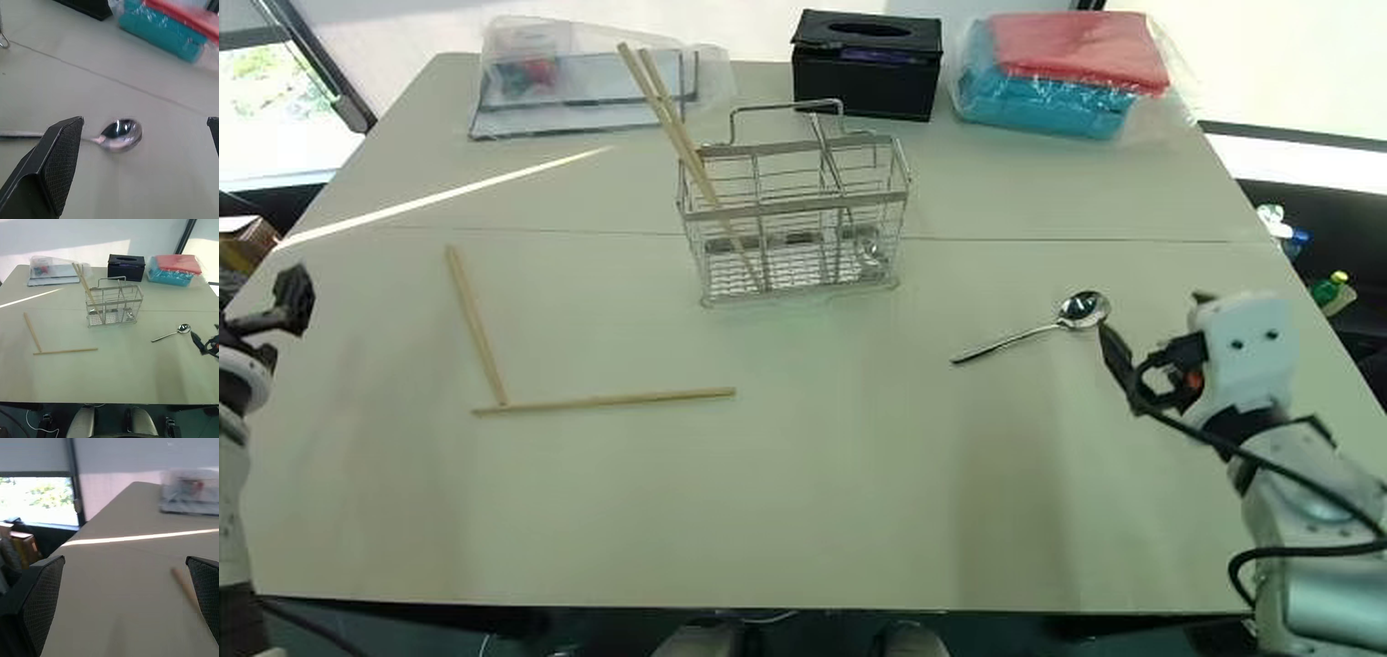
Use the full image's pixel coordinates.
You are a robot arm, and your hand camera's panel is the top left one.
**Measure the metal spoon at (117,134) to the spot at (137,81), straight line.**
Around 139 mm.

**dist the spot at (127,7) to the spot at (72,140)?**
406 mm

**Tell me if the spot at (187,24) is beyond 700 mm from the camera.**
No

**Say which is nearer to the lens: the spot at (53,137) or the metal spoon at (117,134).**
The spot at (53,137) is closest.

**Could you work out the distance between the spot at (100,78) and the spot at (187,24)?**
Close to 261 mm.

